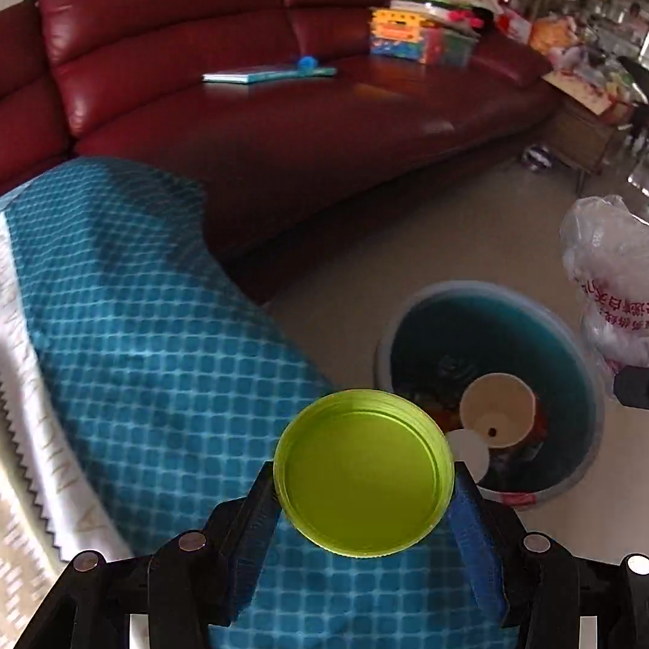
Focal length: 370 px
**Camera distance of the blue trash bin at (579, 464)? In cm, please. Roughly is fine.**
29 centimeters.

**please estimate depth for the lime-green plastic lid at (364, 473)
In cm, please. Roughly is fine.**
12 centimeters.

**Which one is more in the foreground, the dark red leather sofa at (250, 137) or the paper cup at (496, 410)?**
The paper cup.

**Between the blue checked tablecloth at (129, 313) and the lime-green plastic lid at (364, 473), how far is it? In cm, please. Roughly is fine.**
19 centimeters.

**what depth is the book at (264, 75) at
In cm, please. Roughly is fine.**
62 centimeters.

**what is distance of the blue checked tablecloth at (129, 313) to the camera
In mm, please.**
207 millimeters.

